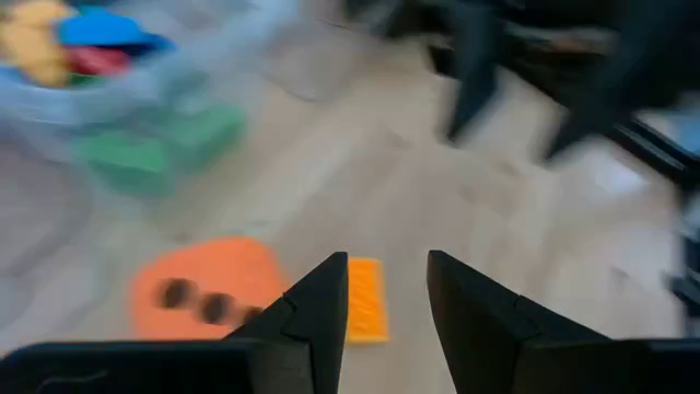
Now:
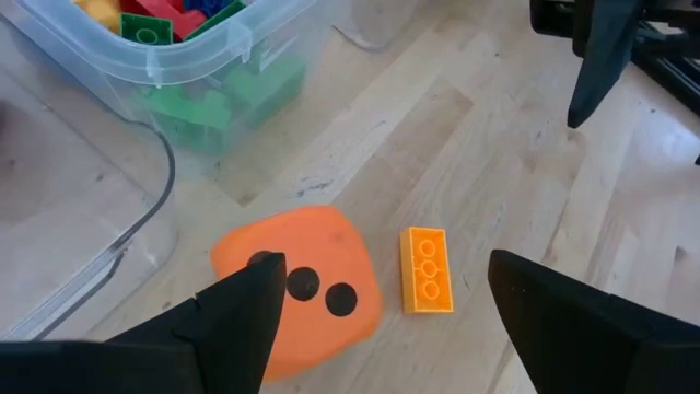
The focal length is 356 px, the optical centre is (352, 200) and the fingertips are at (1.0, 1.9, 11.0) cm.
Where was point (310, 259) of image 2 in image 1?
[222, 285]
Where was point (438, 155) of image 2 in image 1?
[377, 193]
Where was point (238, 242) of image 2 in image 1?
[155, 272]
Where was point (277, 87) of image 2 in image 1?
[211, 131]
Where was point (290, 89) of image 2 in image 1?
[227, 134]
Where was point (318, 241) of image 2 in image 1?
[232, 267]
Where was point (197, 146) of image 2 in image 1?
[135, 189]
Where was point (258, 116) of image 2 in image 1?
[196, 160]
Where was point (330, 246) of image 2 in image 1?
[244, 272]
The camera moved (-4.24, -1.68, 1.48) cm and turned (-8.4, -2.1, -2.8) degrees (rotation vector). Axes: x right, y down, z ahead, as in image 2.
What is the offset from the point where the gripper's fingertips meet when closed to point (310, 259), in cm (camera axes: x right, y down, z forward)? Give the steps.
Same point in image 1: (222, 285)
Lens distortion: small
Corrected for the turn = (222, 285) rotated by (8.4, 2.1, 2.8) degrees = (237, 225)
Disparity in x = 237 - 310 = -73 px
Pixels from centre = 237 - 352 = -115 px
Depth = (focal length * move right - pixels from centre * move ahead) / disparity = (356 * (-4.24) - (-115) * 1.48) / (-73) = (-1509.44 - (-170.2)) / (-73) = -1339.24 / (-73) = 18.3 cm
Right of the camera = (x - centre x) * depth / focal length = (310 - 352) * 18.3 / 356 = -2.2 cm
Down from the camera = (y - centre y) * depth / focal length = (259 - 200) * 18.3 / 356 = 3.0 cm
Offset = (right, down, depth) - fingertips = (-2.2, 3.0, 18.3) - (1.0, 1.9, 11.0) = (-3.2, 1.1, 7.3) cm
If I closed now, would that point be between the fingertips? no
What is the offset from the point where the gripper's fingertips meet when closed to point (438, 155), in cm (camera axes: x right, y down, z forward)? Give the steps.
Same point in image 1: (377, 193)
Lens distortion: small
Corrected for the turn = (377, 193) rotated by (8.4, 2.1, 2.8) degrees = (392, 142)
Disparity in x = 392 - 438 = -46 px
Pixels from centre = 392 - 352 = 40 px
Depth = (focal length * move right - pixels from centre * move ahead) / disparity = (356 * (-4.24) - 40 * 1.48) / (-46) = (-1509.44 - 59.2) / (-46) = -1568.64 / (-46) = 34.1 cm
Right of the camera = (x - centre x) * depth / focal length = (438 - 352) * 34.1 / 356 = 8.2 cm
Down from the camera = (y - centre y) * depth / focal length = (155 - 200) * 34.1 / 356 = -4.3 cm
Offset = (right, down, depth) - fingertips = (8.2, -4.3, 34.1) - (1.0, 1.9, 11.0) = (7.2, -6.2, 23.1) cm
If I closed now, would that point be between the fingertips? no
